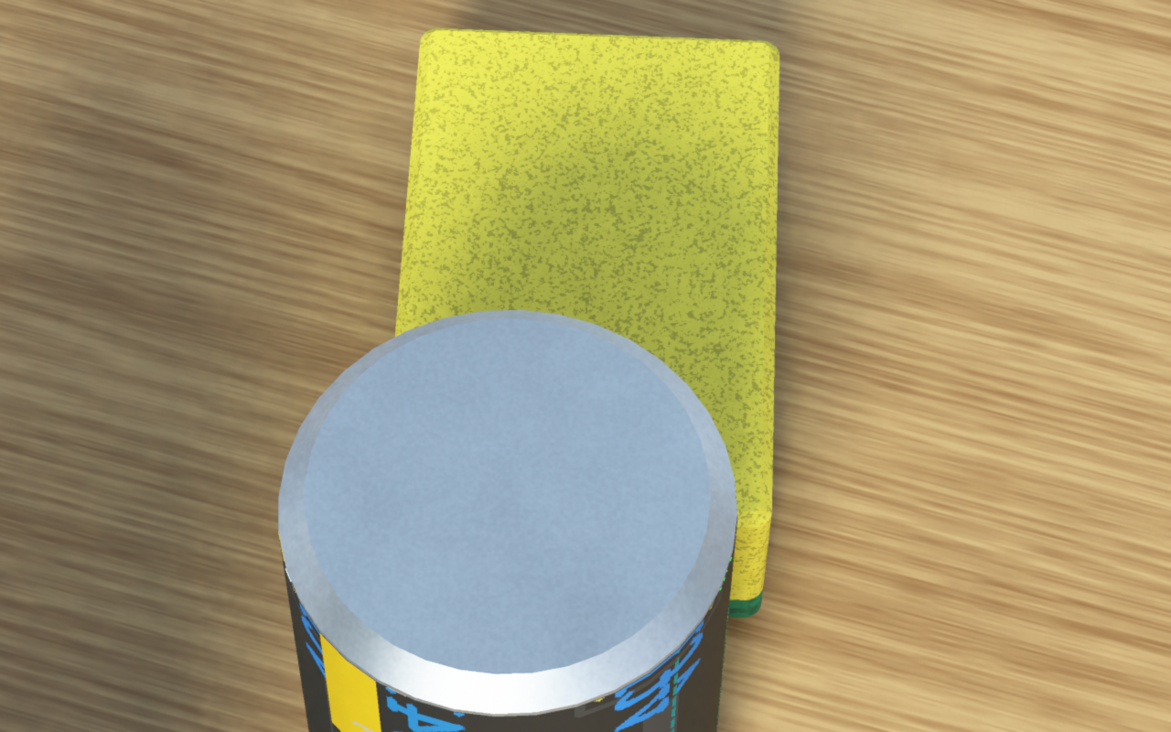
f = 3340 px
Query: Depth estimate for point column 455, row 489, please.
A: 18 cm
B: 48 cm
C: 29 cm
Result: B
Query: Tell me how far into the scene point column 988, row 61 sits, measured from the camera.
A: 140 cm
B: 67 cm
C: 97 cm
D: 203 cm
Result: B
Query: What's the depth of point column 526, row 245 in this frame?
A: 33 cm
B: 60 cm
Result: B
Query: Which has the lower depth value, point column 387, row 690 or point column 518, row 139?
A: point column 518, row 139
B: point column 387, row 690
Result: B
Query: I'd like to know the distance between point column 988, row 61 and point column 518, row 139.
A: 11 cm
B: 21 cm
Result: A
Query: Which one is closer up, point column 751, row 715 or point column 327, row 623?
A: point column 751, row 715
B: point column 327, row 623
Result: B
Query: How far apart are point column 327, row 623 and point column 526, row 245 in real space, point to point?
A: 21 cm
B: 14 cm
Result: B
